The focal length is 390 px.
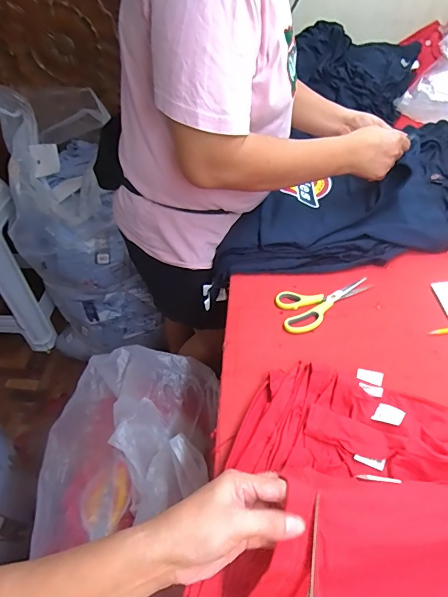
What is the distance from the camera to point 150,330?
4.983 feet

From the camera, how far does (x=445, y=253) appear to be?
28.91 inches

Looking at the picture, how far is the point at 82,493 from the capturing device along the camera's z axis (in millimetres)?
799

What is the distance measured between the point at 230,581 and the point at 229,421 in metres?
0.18

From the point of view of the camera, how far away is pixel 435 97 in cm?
119.3

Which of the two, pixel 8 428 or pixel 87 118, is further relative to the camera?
pixel 8 428

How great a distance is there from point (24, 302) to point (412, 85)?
1.56 m

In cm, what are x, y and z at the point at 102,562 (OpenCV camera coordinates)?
(-9.0, 19.6, 29.1)

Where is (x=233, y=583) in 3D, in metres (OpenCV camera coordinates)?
(0.009, 0.284, 0.390)

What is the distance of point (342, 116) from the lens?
2.588 feet

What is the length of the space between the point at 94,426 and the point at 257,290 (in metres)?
0.47

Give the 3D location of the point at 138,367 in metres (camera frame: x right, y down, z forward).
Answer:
(-0.171, 0.137, 0.783)

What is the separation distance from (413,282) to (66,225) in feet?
3.24

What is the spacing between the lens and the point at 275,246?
0.73 meters

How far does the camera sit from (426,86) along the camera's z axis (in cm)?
119.4

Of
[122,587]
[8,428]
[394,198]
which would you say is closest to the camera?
[122,587]

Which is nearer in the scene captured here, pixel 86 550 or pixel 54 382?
pixel 86 550

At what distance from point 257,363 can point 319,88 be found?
37.65 inches

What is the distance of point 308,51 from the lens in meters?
1.17

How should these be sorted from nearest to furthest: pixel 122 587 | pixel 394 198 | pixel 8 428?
pixel 122 587 < pixel 394 198 < pixel 8 428

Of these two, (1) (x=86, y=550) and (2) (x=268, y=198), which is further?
(2) (x=268, y=198)

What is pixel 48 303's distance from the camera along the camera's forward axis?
1.63 m

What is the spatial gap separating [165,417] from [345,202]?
22.66 inches
